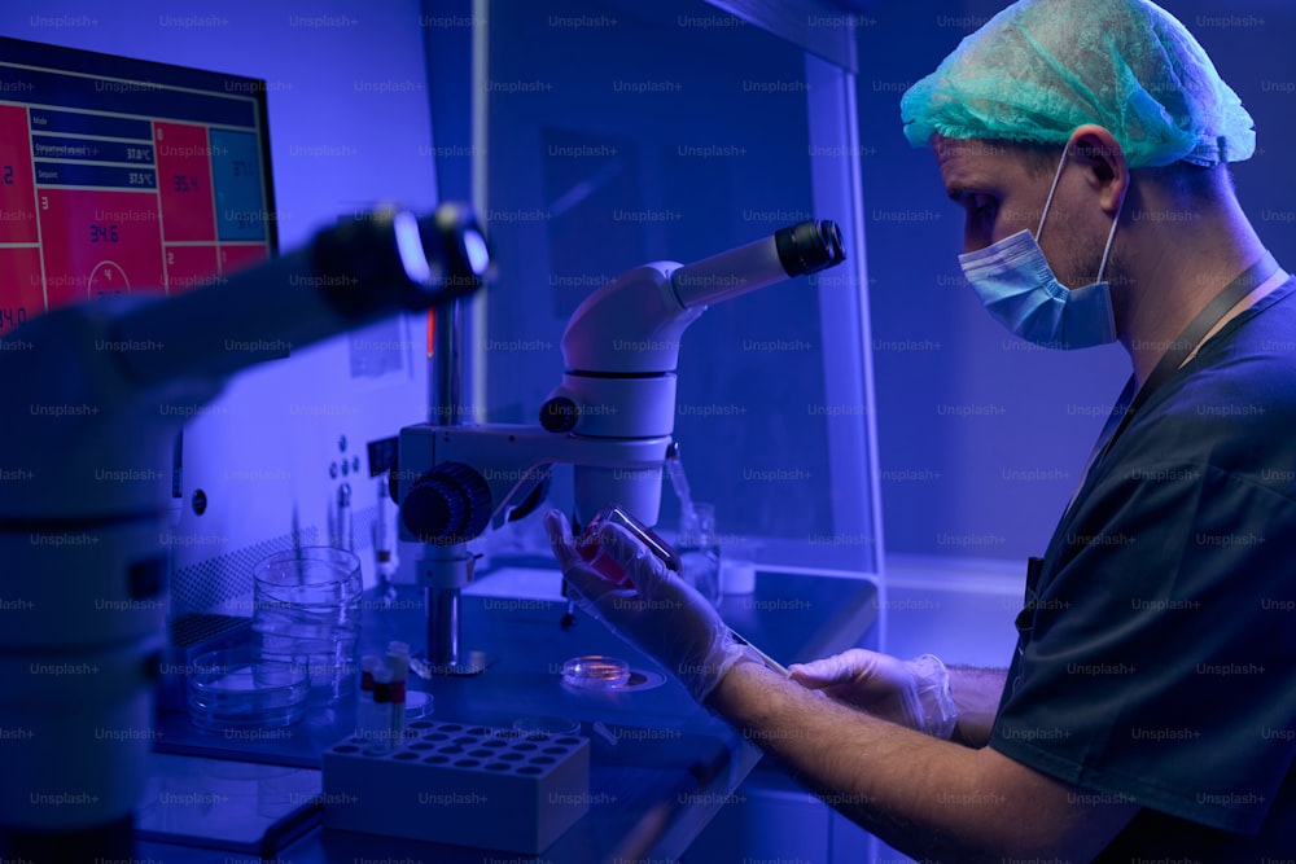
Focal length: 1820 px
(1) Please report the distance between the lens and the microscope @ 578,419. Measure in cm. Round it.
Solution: It's roughly 140 cm from the lens.
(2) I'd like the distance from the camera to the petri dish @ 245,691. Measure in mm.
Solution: About 1324 mm.
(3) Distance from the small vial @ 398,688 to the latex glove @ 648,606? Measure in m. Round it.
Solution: Looks like 0.21 m.
